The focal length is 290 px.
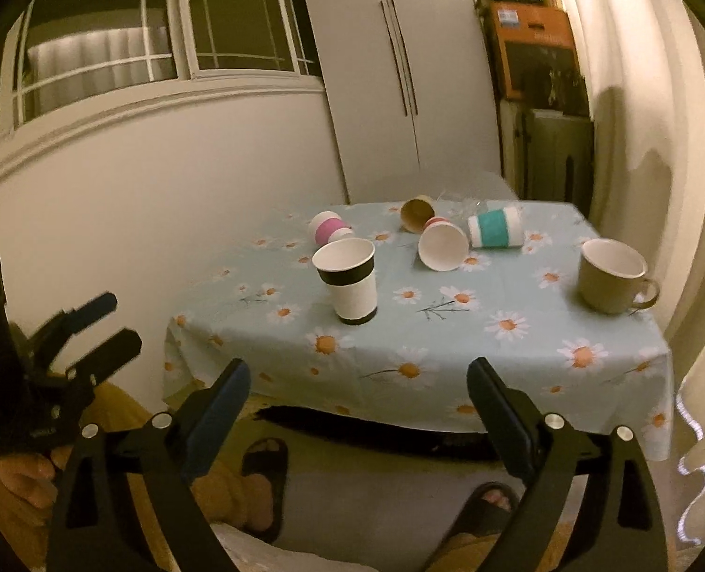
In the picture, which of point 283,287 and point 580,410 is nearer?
point 580,410

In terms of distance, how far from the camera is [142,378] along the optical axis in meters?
0.642

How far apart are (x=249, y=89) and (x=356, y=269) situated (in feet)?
3.725

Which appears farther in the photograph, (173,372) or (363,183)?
(363,183)

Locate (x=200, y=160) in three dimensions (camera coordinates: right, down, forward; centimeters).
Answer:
(-52.2, -42.7, 81.7)

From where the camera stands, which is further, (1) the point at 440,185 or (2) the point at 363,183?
(2) the point at 363,183

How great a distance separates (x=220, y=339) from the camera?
1.380 feet

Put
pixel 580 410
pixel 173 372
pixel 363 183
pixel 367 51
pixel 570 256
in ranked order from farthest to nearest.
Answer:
pixel 363 183 → pixel 367 51 → pixel 173 372 → pixel 570 256 → pixel 580 410

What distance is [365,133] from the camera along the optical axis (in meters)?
1.611

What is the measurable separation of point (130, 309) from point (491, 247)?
2.882 feet

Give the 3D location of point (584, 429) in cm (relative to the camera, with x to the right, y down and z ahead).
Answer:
(32.0, 20.0, 26.2)

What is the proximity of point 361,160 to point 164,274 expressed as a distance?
1404 mm

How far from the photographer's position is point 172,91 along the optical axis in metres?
0.620

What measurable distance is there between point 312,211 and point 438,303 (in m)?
0.541

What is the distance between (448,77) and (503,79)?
1.212ft

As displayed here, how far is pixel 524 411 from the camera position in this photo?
72mm

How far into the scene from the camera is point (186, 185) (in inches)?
30.66

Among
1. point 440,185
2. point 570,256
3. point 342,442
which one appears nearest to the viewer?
point 570,256

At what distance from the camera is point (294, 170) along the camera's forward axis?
1.349 metres

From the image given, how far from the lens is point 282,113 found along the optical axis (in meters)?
1.207

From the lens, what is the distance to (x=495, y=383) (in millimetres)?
88

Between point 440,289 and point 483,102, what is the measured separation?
1485 mm

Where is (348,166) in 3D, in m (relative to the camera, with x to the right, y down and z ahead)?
(-0.028, -0.785, 1.781)
